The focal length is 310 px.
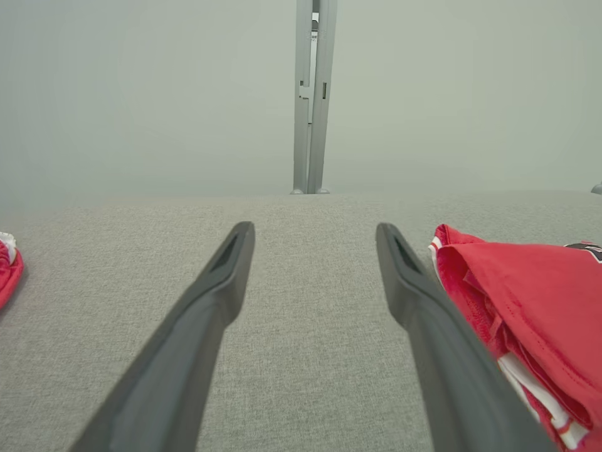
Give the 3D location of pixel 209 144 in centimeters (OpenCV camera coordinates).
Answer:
(-21.4, -19.2, 71.8)

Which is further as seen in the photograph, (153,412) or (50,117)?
(50,117)

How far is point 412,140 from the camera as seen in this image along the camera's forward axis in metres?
0.79

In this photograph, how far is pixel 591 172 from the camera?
0.93 meters

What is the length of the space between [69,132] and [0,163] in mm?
183

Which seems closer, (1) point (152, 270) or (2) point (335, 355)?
(2) point (335, 355)

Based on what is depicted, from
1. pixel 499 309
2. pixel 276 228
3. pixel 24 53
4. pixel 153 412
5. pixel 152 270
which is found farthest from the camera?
pixel 24 53

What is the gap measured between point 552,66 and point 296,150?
69.4 centimetres

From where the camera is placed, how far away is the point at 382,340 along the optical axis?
0.24 metres

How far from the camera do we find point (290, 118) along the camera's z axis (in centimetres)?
71.4

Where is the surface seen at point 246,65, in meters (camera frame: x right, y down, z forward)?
(-0.117, -0.344, 0.644)

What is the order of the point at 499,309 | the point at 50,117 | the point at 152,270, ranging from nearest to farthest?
the point at 499,309, the point at 152,270, the point at 50,117

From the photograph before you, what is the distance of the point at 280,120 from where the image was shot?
2.338 ft

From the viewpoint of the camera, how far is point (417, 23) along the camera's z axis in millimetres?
648

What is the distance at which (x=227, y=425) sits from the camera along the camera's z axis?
0.630 feet

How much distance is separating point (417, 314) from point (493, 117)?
2.986 ft

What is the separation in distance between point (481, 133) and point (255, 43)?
24.62 inches

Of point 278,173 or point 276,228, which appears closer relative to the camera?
point 276,228

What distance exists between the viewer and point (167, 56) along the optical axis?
2.016 feet

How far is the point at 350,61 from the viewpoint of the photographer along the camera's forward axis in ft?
2.20

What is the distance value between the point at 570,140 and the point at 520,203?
0.61 m

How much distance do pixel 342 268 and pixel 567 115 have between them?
938 millimetres

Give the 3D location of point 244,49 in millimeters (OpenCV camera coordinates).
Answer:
(-119, -371, 628)
